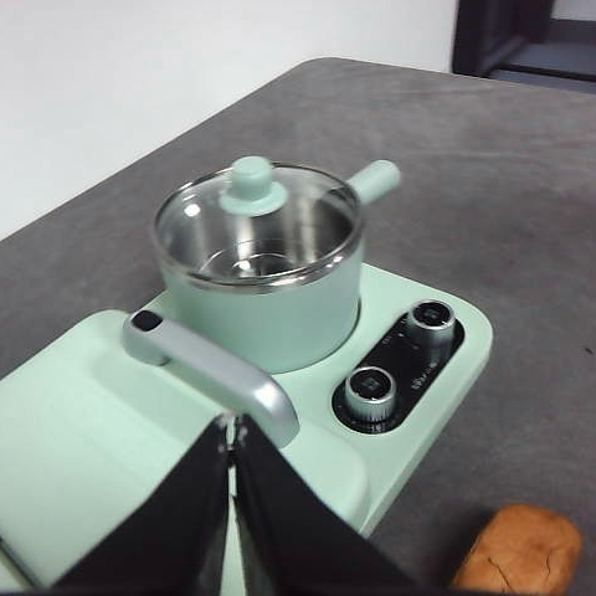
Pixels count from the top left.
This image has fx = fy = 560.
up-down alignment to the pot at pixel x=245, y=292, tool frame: down: 5.4 centimetres
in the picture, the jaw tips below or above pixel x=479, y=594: above
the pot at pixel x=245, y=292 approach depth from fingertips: 24.0 centimetres
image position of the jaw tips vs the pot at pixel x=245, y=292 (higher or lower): lower
